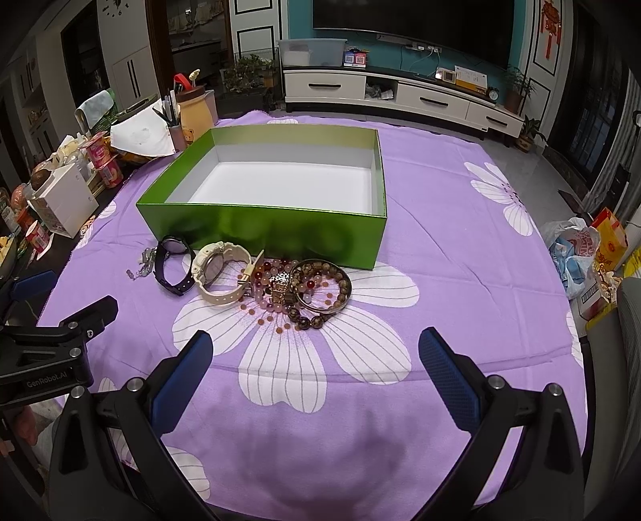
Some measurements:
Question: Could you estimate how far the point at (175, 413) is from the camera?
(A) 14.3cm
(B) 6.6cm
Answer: B

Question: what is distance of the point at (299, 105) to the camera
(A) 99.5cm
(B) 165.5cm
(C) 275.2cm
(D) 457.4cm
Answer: B

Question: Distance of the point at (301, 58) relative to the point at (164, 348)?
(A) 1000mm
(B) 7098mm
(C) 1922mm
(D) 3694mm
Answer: C

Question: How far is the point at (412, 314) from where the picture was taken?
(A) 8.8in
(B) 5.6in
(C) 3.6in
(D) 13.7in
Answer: A

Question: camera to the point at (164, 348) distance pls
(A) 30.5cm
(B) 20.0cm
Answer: B

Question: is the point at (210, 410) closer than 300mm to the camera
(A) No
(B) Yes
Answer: B

